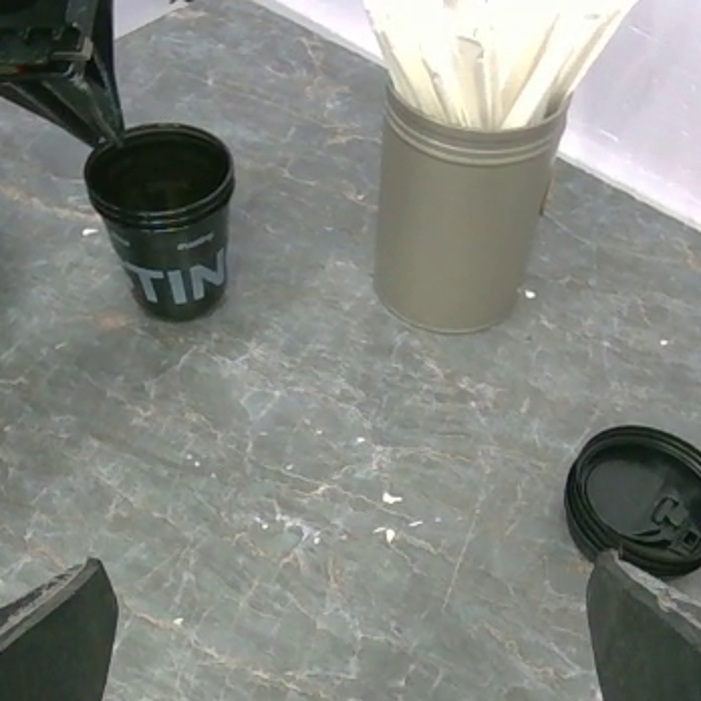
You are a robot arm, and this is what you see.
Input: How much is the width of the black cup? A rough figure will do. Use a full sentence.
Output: The black cup is approximately 7 centimetres in width.
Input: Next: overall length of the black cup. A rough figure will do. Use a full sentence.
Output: Judging from the image, the black cup is about 12 centimetres long.
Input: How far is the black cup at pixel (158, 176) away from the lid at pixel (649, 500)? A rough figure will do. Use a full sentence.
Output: From the black cup at pixel (158, 176) to the lid at pixel (649, 500) it is 37 centimetres.
